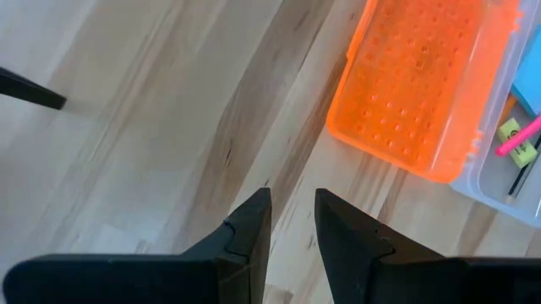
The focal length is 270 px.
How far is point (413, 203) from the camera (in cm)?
27.0
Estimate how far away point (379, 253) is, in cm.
5.9
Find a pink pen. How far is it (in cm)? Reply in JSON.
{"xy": [513, 144], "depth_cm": 27.1}
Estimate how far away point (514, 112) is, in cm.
28.6
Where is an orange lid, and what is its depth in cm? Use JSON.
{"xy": [427, 47], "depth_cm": 27.4}
